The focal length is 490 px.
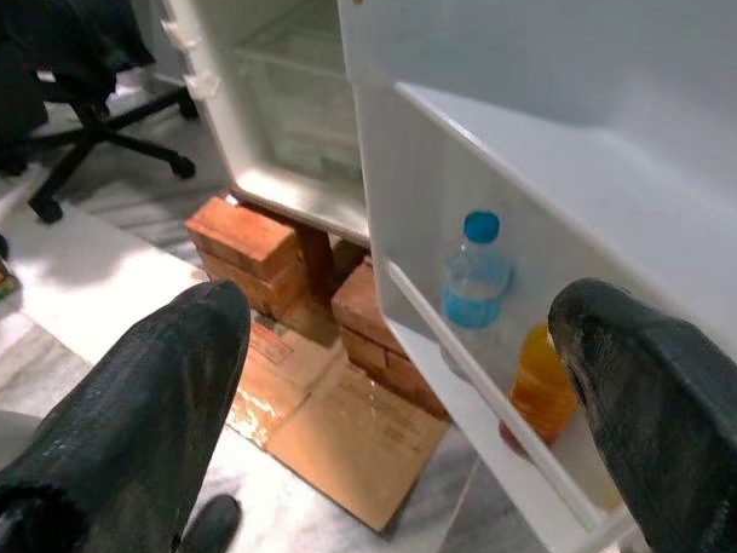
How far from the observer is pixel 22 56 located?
2.952 ft

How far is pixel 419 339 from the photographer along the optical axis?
0.564m

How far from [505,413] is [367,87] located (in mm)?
289

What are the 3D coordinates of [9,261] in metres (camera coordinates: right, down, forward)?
(-0.876, -0.036, 1.174)

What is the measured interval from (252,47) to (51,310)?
73.3 cm

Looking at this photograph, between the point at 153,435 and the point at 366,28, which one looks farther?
the point at 366,28

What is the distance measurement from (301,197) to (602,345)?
80.2 cm

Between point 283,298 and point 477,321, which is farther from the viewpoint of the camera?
point 283,298

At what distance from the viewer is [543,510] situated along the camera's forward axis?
0.408 m

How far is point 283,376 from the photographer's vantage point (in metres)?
0.903

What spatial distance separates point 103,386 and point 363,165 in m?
0.407

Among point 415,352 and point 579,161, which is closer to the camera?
point 579,161

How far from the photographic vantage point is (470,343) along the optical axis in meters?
0.462

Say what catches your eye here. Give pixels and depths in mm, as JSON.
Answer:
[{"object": "black office chair", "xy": [57, 94], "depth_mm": 950}]

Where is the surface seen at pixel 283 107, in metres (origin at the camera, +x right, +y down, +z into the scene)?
(-0.140, -0.280, 0.794)

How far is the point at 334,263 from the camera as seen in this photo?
1.038 meters

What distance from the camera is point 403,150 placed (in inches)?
16.88

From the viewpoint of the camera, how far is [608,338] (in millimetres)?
80
